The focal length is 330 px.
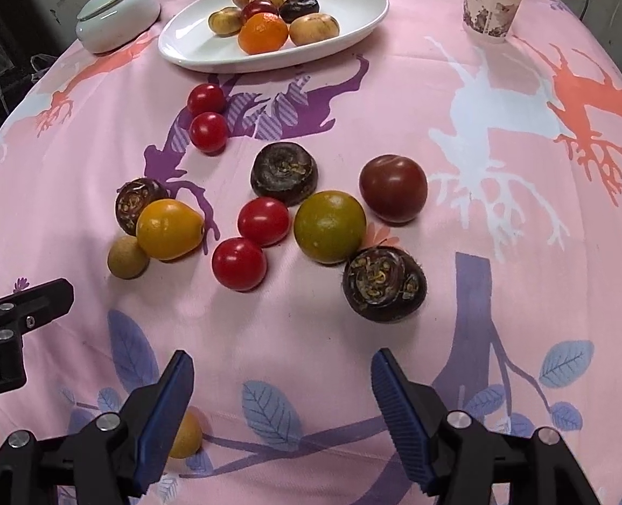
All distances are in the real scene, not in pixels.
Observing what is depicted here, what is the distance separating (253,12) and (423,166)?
0.243 metres

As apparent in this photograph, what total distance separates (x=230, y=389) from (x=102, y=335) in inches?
3.95

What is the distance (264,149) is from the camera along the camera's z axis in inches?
8.10

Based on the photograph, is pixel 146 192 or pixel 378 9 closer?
pixel 146 192

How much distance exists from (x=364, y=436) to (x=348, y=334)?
0.184ft

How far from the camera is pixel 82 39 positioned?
0.334 meters

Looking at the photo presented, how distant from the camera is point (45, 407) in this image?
16.4 centimetres

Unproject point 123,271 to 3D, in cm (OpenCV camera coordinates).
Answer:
(-12.1, 1.1, 19.0)

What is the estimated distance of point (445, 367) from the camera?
0.526 feet

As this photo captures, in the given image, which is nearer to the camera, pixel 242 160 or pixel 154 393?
pixel 154 393

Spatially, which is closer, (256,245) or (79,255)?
(256,245)

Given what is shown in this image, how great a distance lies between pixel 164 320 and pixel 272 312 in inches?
2.71

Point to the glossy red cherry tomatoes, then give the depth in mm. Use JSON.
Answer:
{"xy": [238, 263], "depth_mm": 171}

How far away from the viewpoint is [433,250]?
0.188 metres

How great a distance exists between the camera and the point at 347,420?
155 mm

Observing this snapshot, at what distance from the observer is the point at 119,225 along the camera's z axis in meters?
0.222

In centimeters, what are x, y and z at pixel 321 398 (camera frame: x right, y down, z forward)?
(0.7, 7.6, 16.1)

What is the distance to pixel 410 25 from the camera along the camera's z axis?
0.292m
